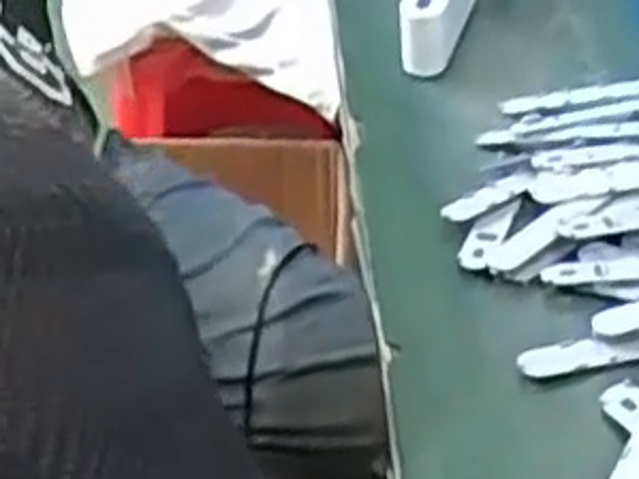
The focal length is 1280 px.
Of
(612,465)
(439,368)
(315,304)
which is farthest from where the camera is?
(315,304)

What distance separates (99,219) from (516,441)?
0.227m

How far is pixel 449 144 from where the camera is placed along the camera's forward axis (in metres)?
0.613

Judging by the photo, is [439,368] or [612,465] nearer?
[612,465]

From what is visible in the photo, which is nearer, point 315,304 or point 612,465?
point 612,465

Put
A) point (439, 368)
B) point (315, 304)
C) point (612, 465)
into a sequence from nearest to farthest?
point (612, 465) → point (439, 368) → point (315, 304)

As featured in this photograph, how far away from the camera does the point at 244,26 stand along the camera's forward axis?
1326mm

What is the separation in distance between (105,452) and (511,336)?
27.6 cm

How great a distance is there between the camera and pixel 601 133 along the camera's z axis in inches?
23.25

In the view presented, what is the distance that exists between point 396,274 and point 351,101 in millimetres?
157

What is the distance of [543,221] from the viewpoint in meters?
0.541

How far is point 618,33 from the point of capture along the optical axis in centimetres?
71.5

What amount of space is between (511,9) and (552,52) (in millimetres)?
76

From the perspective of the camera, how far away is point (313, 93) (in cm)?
126.8

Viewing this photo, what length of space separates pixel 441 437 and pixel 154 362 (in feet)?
0.685

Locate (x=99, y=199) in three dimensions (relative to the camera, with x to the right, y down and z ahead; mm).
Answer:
(-46, -9, 279)

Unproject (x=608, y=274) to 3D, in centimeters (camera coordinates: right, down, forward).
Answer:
(11.7, 1.5, 51.6)

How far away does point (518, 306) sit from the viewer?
1.689ft

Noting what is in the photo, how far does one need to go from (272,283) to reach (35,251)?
0.565m

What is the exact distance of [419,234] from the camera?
554 mm

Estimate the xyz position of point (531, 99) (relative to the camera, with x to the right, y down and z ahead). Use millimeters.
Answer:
(109, -72, 651)

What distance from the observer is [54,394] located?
0.813 feet
